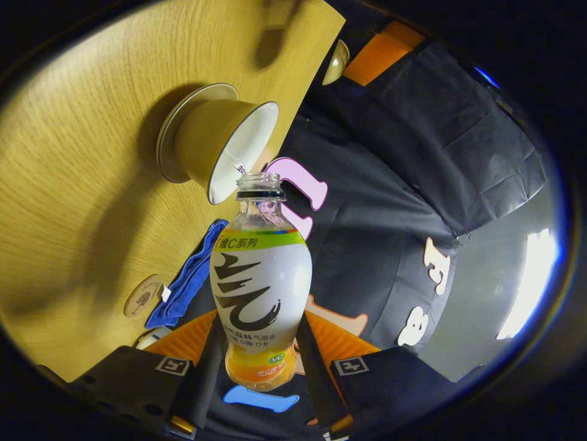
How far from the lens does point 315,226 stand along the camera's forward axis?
23.37 inches

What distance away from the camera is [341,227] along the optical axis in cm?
61.7

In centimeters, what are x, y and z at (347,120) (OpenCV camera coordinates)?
(20.5, -39.8, 59.6)

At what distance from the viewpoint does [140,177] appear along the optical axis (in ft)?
0.315

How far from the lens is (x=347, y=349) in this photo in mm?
79

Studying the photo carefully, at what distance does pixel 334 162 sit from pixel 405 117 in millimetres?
328

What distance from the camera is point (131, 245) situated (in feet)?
0.400

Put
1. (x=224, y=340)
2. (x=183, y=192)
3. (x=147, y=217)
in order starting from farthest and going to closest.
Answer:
(x=183, y=192) > (x=147, y=217) > (x=224, y=340)

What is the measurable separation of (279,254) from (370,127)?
0.698 m

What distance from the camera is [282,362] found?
98mm

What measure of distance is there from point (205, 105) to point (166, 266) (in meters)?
0.254

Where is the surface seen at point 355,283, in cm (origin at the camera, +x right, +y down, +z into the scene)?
(19.5, 21.2, 54.8)

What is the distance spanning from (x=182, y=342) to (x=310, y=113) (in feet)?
2.457

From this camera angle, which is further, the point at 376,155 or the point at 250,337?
the point at 376,155

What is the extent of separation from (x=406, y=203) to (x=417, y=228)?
0.136m

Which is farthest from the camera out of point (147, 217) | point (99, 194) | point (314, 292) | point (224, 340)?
point (314, 292)

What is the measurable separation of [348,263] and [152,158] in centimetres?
57.3

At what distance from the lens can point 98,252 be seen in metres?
0.081

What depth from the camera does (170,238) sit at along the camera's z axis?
20.4 centimetres

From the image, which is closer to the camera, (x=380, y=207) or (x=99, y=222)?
(x=99, y=222)

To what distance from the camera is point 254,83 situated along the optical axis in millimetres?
150

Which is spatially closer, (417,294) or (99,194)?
(99,194)

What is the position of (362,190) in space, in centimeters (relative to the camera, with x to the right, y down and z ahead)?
(25.5, -12.4, 67.1)
